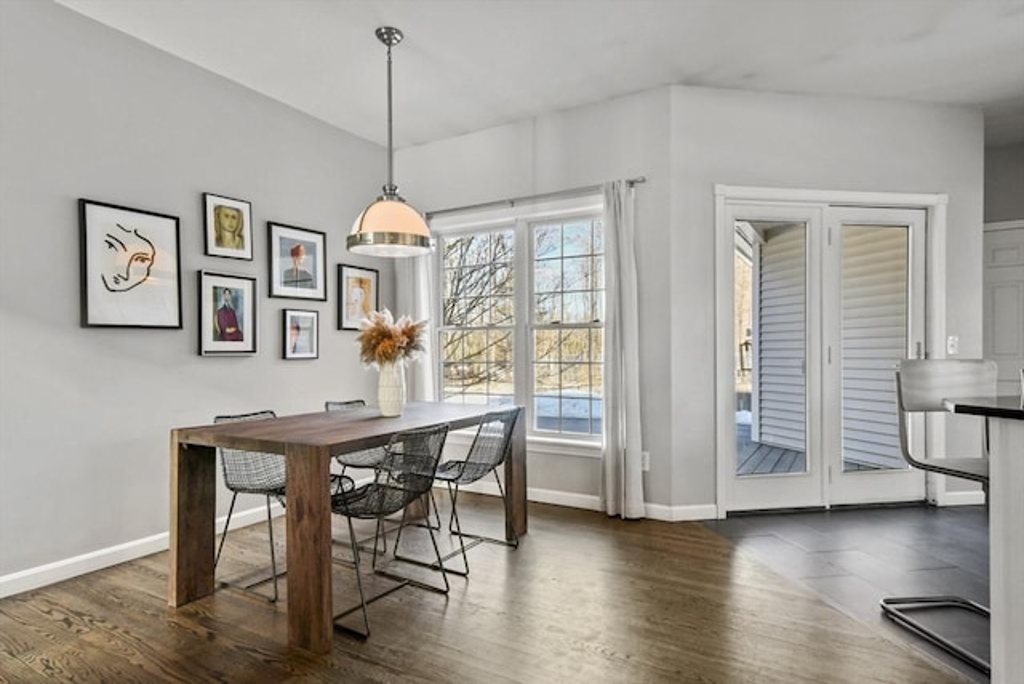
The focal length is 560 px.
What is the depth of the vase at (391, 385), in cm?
325.2
